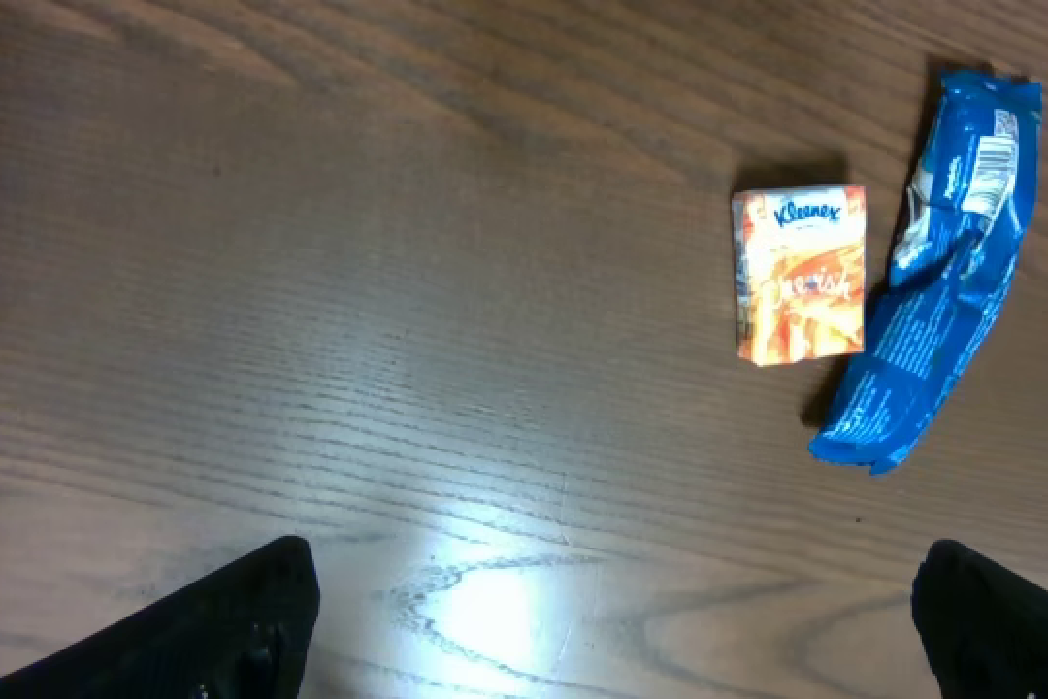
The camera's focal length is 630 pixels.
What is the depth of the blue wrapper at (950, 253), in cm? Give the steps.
Actual span ≈ 19.0 cm
Edges: (871, 471), (1012, 82)
Span in pixels = √((1012 - 871)² + (471 - 82)²) = 414 px
Distance = focal length · actual span / span in pixels = 630 · 19.0 / 414 = 28.9 cm
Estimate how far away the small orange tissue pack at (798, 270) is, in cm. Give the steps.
Actual span ≈ 7.3 cm
Edges: (798, 189), (798, 360)
Span in pixels = 360 - 189 = 171 px
Distance = focal length · actual span / span in pixels = 630 · 7.3 / 171 = 26.9 cm
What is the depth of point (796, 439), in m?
0.317
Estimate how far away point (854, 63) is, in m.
0.280
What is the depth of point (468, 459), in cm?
28.5
